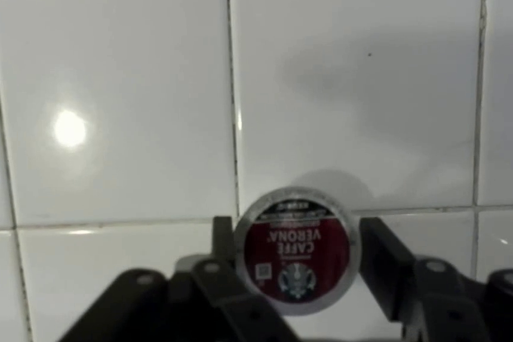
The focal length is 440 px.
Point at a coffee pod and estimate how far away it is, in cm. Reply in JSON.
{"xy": [297, 249], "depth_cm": 17.0}
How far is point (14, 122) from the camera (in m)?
0.213
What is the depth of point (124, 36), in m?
0.204
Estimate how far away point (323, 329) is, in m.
0.226
